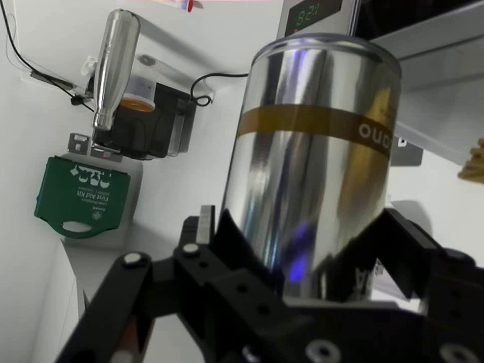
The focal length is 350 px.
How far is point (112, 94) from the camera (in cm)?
74.0
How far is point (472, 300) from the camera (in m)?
0.089
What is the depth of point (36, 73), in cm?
134.6
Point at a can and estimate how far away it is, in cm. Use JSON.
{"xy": [311, 167], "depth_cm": 13.1}
